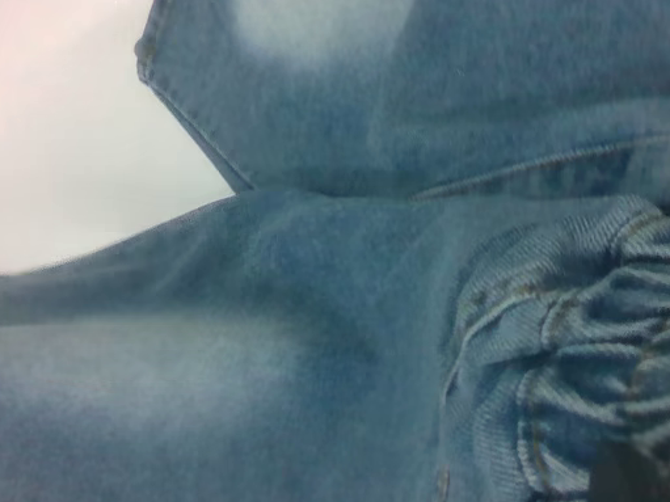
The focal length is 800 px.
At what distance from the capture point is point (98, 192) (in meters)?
0.616

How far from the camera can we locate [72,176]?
65.8cm

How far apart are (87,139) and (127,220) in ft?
0.360

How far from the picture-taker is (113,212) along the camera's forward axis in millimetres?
593

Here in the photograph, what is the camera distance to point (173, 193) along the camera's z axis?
526 millimetres

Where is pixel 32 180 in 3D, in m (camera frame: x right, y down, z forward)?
(-0.270, -0.063, 0.729)

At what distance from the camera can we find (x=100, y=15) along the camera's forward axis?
651mm

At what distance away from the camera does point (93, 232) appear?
61.6 cm

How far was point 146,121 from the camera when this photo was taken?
1.865ft

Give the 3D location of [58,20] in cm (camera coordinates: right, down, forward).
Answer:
(-24.1, -20.1, 71.8)

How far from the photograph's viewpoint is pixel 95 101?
0.639 meters

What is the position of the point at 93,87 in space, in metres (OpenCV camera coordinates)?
(-0.189, -0.129, 0.644)

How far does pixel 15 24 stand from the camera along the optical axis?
0.810 meters
